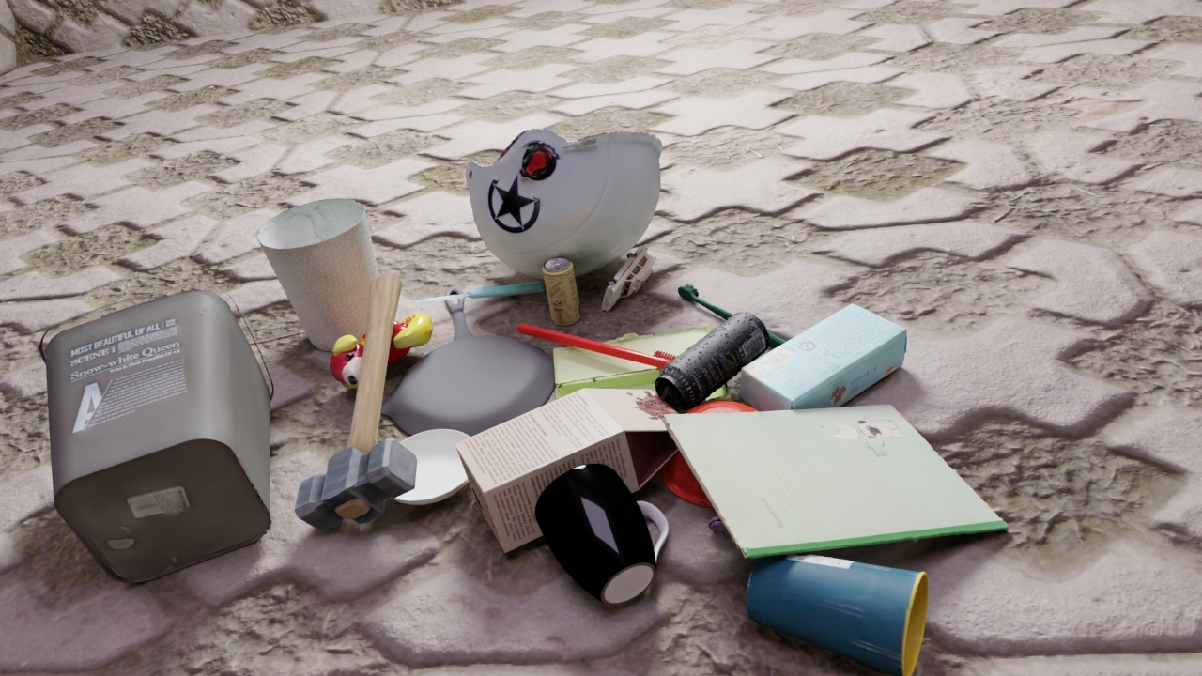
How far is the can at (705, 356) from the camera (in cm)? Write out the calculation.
Edges: (661, 399), (763, 323)
Real span ≈ 13.3 cm
Span in the image = sqrt((763 - 661)^2 + (399 - 323)^2) = 127 px
Focal length ≈ 860 px
Distance from the camera = focal length * real span / span in the image = 860 * 13.3 / 127 = 90.1 cm
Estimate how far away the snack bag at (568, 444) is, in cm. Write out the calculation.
Edges: (478, 504), (674, 411)
Real span ≈ 20.7 cm
Span in the image = sqrt((674 - 478)^2 + (504 - 411)^2) = 217 px
Distance from the camera = focal length * real span / span in the image = 860 * 20.7 / 217 = 82.0 cm
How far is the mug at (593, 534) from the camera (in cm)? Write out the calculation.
Edges: (544, 488), (651, 583)
Real span ≈ 12.3 cm
Span in the image = sqrt((651 - 544)^2 + (583 - 488)^2) = 143 px
Distance from the camera = focal length * real span / span in the image = 860 * 12.3 / 143 = 74.0 cm
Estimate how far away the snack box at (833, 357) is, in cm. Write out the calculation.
Edges: (754, 407), (899, 325)
Real span ≈ 17.5 cm
Span in the image = sqrt((899 - 754)^2 + (407 - 325)^2) = 167 px
Distance from the camera = focal length * real span / span in the image = 860 * 17.5 / 167 = 90.1 cm
